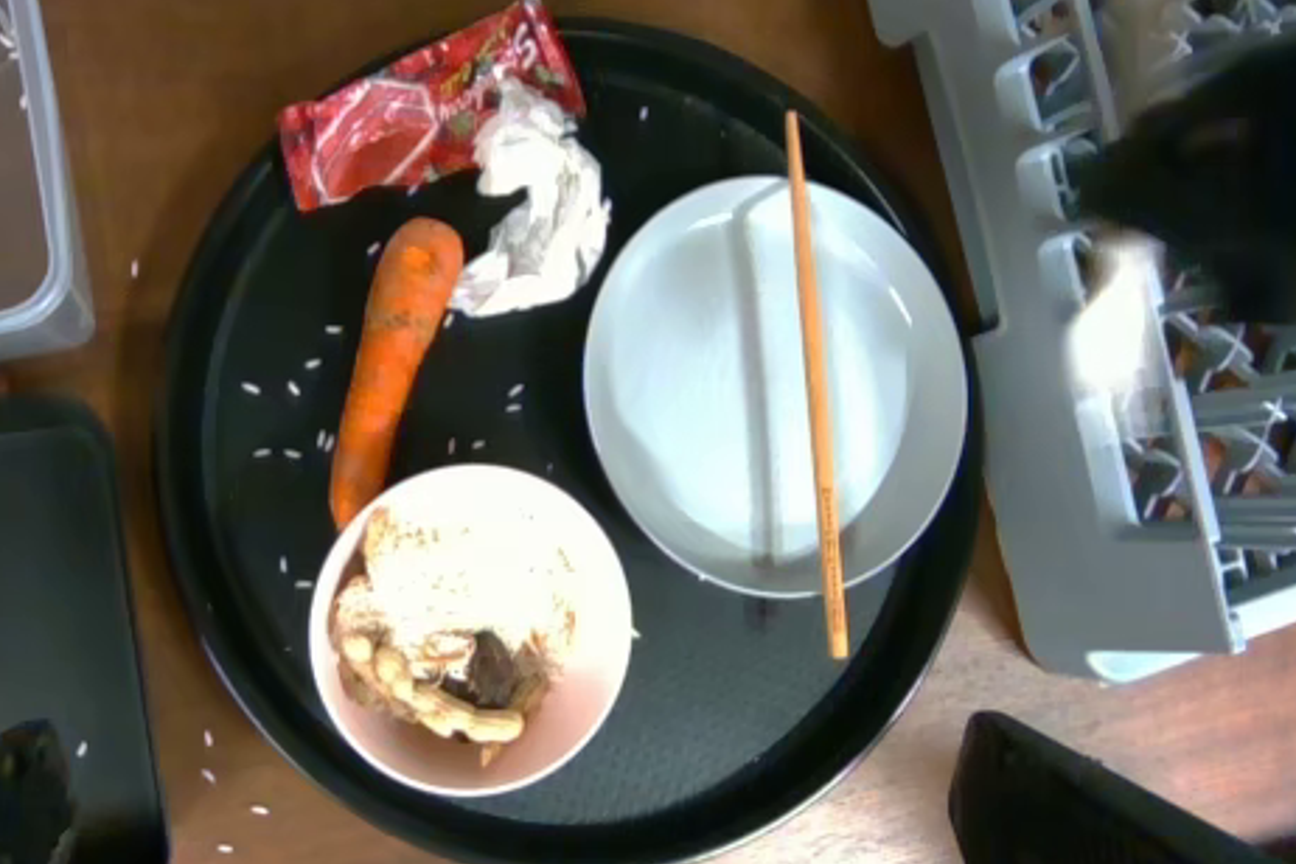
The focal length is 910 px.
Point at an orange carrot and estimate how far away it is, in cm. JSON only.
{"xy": [422, 256], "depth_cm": 36.1}
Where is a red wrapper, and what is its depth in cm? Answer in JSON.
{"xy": [385, 136], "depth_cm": 37.6}
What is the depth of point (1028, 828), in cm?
8.2
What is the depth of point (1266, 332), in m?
0.49
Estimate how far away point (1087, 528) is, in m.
0.40
